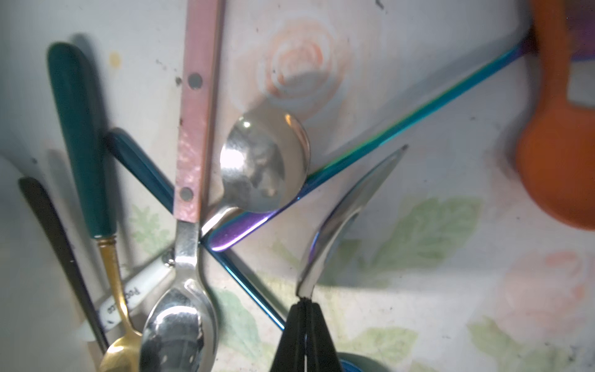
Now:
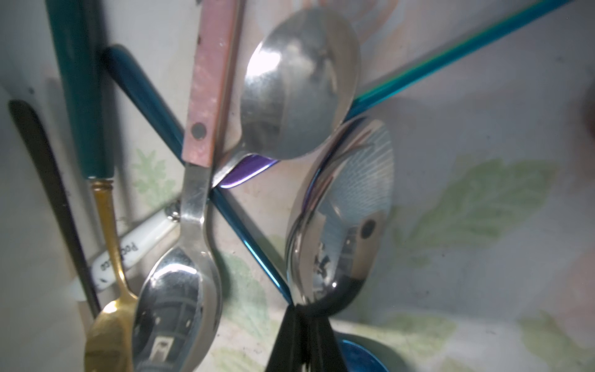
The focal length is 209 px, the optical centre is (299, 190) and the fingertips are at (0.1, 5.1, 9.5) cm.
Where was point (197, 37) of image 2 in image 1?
[179, 117]
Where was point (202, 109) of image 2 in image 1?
[188, 176]
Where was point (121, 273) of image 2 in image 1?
[126, 314]
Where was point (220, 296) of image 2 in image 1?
[216, 326]
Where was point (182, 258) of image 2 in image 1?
[178, 296]
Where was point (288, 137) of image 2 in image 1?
[262, 193]
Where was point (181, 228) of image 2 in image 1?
[176, 272]
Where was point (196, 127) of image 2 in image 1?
[183, 191]
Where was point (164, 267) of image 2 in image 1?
[163, 306]
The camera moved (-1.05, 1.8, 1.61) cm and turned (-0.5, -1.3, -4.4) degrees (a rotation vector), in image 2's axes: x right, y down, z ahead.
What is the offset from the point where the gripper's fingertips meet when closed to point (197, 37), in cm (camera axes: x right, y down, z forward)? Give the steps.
In image 1: (179, 117)
Lens distortion: small
With the camera's turn undone = (179, 117) rotated by (0.5, 1.3, 4.4) degrees = (191, 107)
Disparity in y = 107 - 37 = 70 px
Pixels from centre = 107 - 190 = -83 px
Depth = (focal length * move down - pixels from centre * move ahead) / disparity = (209 * 1.8 - (-83) * 1.61) / 70 = (376.2 - (-133.63)) / 70 = 509.83 / 70 = 7.3 cm
Right of the camera ≈ -3.6 cm
Down from the camera ≈ -5.0 cm
From the fingertips = (right, down, depth) - fingertips = (-3.6, -5.0, 7.3) - (0.1, 5.1, 9.5) = (-3.7, -10.1, -2.2) cm
Between the fingers? no
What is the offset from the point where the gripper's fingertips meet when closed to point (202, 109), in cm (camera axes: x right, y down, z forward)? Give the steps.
In image 1: (188, 176)
Lens distortion: small
With the camera's turn undone = (188, 176) rotated by (0.5, 1.3, 4.4) degrees = (195, 166)
Disparity in y = 166 - 109 = 57 px
Pixels from centre = 166 - 190 = -24 px
Depth = (focal length * move down - pixels from centre * move ahead) / disparity = (209 * 1.8 - (-24) * 1.61) / 57 = (376.2 - (-38.64)) / 57 = 414.84 / 57 = 7.3 cm
Right of the camera = (x - centre x) * depth / focal length = (202 - 299) * 7.3 / 209 = -3.4 cm
Down from the camera = (y - centre y) * depth / focal length = (109 - 190) * 7.3 / 209 = -2.8 cm
From the fingertips = (right, down, depth) - fingertips = (-3.4, -2.8, 7.3) - (0.1, 5.1, 9.5) = (-3.5, -7.9, -2.2) cm
Between the fingers? no
